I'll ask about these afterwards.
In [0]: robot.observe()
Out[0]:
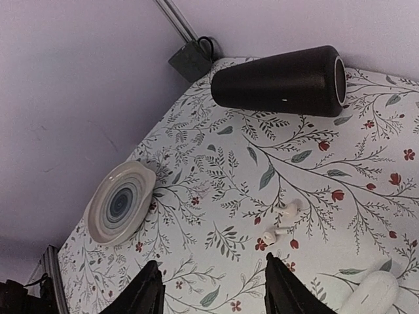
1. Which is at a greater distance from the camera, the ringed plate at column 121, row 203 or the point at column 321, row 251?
The ringed plate at column 121, row 203
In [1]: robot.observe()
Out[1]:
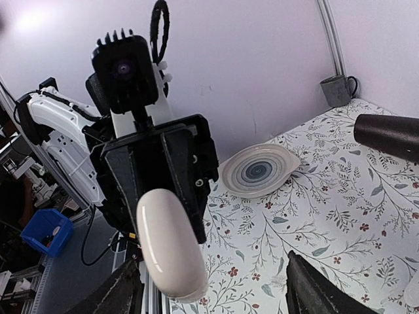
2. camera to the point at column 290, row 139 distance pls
About 24.2 in
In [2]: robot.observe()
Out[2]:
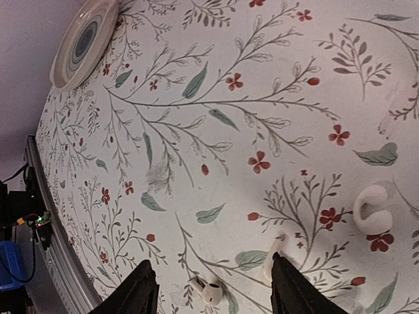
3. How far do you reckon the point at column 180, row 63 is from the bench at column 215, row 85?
About 1.9 in
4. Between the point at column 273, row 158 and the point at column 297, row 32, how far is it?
About 3.6 in
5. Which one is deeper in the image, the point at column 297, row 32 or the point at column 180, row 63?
The point at column 180, row 63
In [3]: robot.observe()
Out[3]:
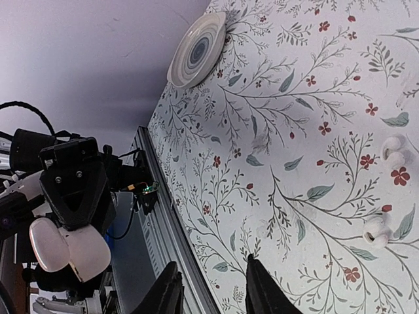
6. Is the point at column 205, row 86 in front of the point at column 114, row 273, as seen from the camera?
Yes
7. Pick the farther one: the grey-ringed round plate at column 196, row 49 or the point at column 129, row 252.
The point at column 129, row 252
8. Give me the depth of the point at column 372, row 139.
About 6.6 in
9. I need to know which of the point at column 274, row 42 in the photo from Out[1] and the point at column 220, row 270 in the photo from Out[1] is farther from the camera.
The point at column 274, row 42 in the photo from Out[1]
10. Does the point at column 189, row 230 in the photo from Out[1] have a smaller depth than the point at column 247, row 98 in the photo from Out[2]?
Yes
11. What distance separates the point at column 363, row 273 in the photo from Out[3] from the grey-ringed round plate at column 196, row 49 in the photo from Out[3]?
About 19.5 in
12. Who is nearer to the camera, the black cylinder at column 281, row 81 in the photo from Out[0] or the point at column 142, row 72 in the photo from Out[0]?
The black cylinder at column 281, row 81 in the photo from Out[0]
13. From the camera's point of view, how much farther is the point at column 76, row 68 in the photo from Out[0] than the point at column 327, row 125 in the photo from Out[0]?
About 5.9 in
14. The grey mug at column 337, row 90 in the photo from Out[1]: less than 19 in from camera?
No
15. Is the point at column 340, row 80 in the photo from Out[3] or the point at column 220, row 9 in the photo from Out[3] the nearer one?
The point at column 340, row 80 in the photo from Out[3]
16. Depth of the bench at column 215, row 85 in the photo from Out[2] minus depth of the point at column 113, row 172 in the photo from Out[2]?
About -2.3 in
